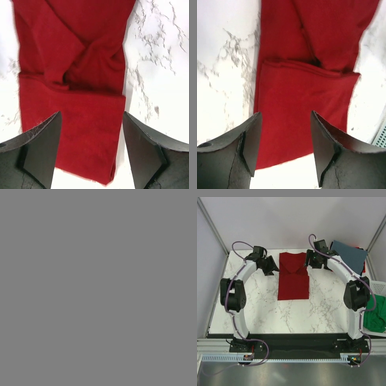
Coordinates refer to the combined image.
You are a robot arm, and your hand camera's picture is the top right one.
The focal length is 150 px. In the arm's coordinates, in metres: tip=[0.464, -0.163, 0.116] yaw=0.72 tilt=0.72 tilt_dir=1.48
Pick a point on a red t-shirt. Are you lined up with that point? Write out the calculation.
Red t-shirt: pixel (308, 98)
Where the gripper would land, going straight down: (252, 87)
Offset right in the picture ≈ 0.097 m
Offset up in the picture ≈ -0.038 m
Picture right, in the arm's axes = (cos(yaw), sin(yaw)) = (cos(0.72), sin(0.72)) = (0.752, 0.659)
Picture up, in the arm's axes = (-sin(yaw), cos(yaw)) = (-0.659, 0.752)
Move = offset right · picture right + offset up · picture up = 0.097 · (0.752, 0.659) + (-0.038) · (-0.659, 0.752) = (0.098, 0.035) m
New position = tip + move = (0.464, -0.163) + (0.098, 0.035) = (0.562, -0.128) m
Length of the move = √(0.098² + 0.035²) = 0.104 m
Lined up (within 0.02 m)? 0.104 ≥ 0.02, so no
